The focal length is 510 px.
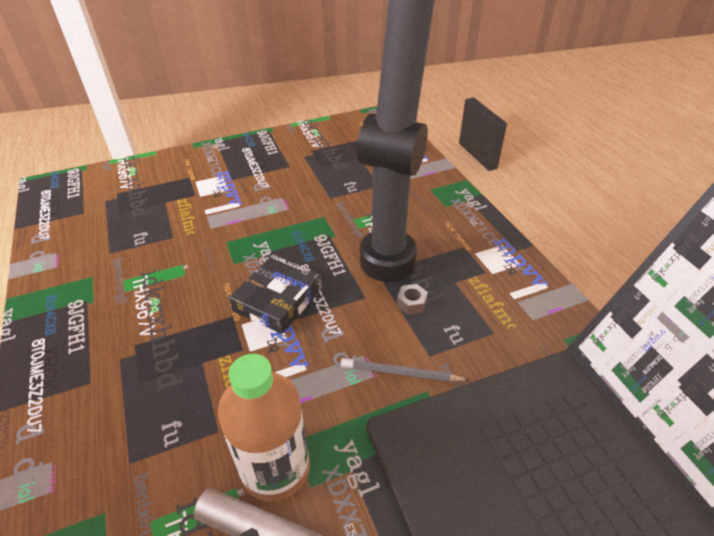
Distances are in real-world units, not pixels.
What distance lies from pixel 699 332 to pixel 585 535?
0.20 metres

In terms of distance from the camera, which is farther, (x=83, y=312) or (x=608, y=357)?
(x=83, y=312)

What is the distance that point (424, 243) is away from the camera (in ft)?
2.29

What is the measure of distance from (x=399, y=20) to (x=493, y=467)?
41.5 centimetres

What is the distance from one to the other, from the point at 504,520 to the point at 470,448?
0.218 feet

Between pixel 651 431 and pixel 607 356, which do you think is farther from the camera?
pixel 607 356

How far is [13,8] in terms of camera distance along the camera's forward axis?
223.7cm

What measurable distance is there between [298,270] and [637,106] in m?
2.50

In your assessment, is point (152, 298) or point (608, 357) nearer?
point (608, 357)

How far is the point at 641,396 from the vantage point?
1.579ft

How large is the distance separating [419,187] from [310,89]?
2.07 meters

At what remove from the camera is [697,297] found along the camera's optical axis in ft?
1.46

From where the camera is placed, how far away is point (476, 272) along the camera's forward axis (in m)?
0.66

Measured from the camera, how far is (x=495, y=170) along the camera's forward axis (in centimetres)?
211.2

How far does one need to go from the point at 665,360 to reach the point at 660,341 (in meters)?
0.02

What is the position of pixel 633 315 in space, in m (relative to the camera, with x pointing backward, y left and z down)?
(-0.493, -0.267, 0.046)

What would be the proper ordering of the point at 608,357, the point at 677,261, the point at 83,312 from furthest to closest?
the point at 83,312 → the point at 608,357 → the point at 677,261

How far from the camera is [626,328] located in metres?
0.50

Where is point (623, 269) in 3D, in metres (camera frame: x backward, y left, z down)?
(-1.684, -0.878, 0.004)

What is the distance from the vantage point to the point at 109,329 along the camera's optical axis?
1.952 feet

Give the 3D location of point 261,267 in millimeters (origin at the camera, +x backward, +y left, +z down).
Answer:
(-629, 117, -1)

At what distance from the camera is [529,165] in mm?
2134

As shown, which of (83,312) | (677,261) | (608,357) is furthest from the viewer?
(83,312)
